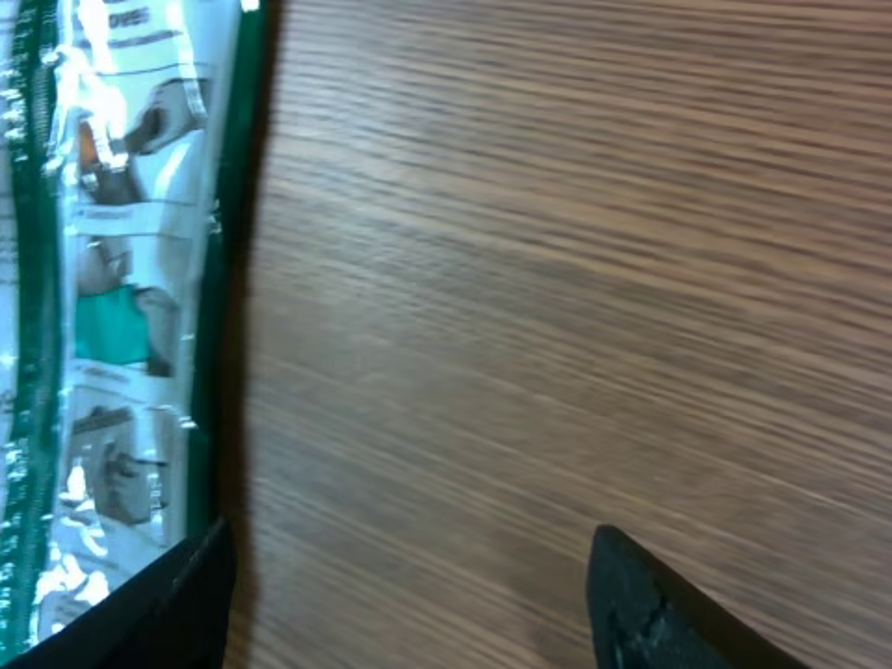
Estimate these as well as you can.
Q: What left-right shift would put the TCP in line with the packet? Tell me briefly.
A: Roughly 3.7 inches left for the packet.
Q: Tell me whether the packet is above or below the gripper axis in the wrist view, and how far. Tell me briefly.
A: About 2.5 inches up.
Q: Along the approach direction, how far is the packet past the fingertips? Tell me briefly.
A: 4.7 inches along the approach axis.
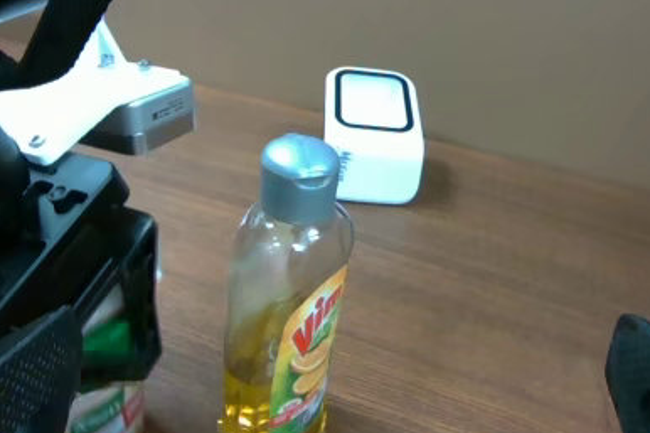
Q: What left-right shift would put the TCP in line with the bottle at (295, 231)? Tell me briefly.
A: Roughly 0.8 inches left for the bottle.
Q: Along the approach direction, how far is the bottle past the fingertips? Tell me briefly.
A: 4.1 inches along the approach axis.
